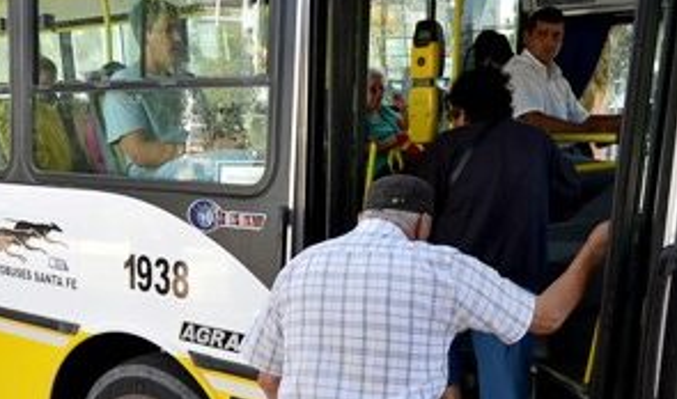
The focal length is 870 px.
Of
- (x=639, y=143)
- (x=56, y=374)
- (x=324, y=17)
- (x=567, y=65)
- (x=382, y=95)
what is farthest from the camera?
(x=567, y=65)

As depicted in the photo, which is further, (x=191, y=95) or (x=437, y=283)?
(x=191, y=95)

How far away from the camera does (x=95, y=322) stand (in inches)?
128

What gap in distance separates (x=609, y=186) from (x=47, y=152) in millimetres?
2292

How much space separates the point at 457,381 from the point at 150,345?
114 centimetres

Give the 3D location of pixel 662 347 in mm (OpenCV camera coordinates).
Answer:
(757, 348, 2074)

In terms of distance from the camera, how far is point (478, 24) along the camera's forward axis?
509 centimetres

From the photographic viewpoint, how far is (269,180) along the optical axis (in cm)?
274

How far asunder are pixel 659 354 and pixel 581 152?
7.50ft

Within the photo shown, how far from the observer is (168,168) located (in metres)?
3.03

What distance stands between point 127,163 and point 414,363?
1.45 meters

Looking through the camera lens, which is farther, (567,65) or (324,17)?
(567,65)

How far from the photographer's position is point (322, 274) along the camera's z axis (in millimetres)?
2190

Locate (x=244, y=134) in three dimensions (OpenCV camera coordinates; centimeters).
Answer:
(-31, -21, 284)

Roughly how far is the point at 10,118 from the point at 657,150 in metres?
2.50

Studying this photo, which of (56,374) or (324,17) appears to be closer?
(324,17)

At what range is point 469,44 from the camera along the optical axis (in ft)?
16.0

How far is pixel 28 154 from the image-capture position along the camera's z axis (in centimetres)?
342

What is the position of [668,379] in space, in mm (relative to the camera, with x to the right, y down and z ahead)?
(774, 424, 2074)

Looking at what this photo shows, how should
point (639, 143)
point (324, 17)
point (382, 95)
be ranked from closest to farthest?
point (639, 143), point (324, 17), point (382, 95)

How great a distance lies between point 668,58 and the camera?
208 centimetres

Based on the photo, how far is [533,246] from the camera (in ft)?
9.38

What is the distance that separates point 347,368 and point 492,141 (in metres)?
1.05
